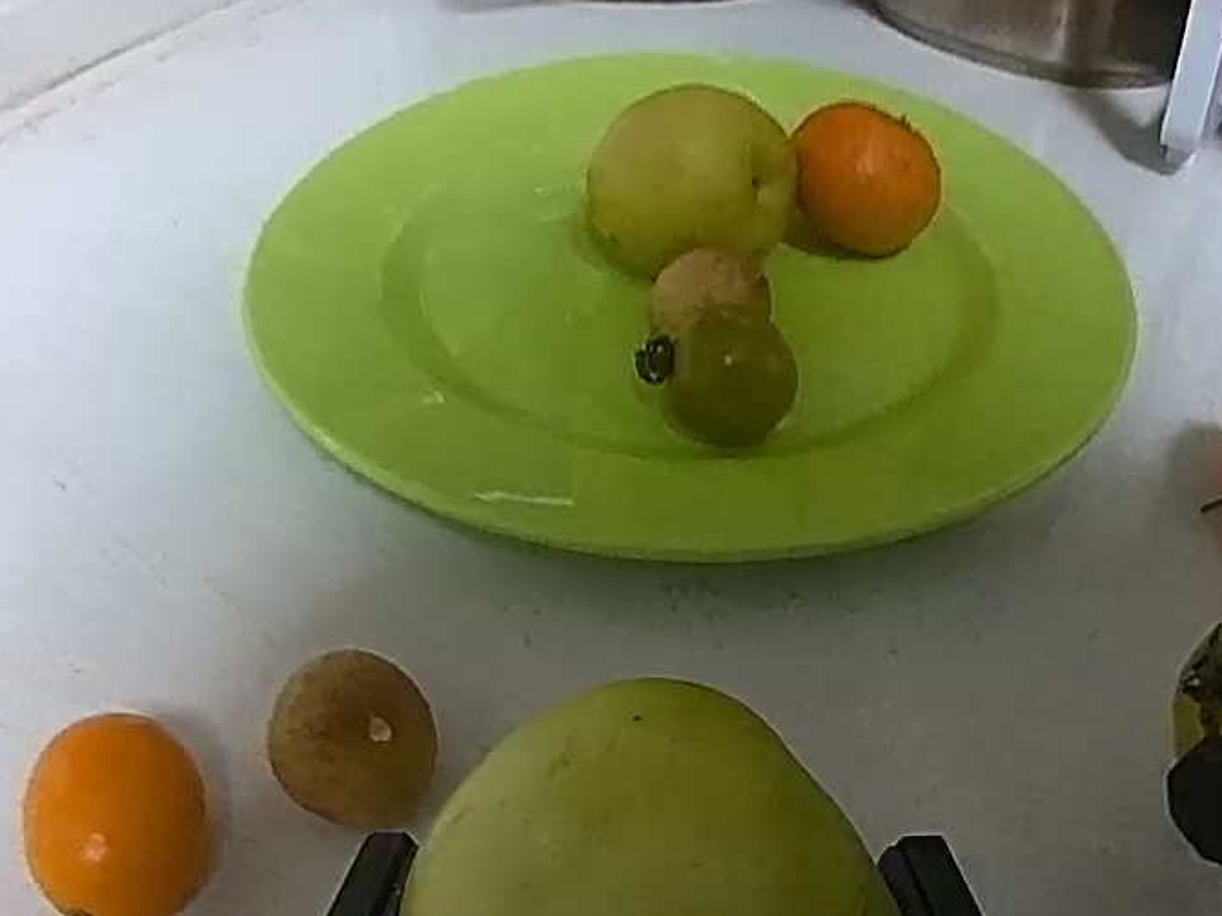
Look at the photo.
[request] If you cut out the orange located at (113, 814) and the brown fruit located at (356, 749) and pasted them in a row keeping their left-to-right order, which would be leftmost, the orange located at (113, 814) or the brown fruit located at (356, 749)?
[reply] the orange
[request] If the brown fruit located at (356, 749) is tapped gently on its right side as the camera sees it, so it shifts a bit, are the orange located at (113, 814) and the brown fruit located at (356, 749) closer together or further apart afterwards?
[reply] closer together
